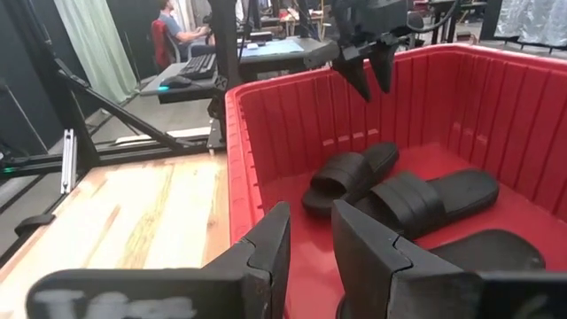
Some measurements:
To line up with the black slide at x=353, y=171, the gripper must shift right.
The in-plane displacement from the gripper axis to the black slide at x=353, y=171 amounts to 0.10 m right and 0.12 m down.
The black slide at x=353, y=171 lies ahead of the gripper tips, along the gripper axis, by 0.34 m.
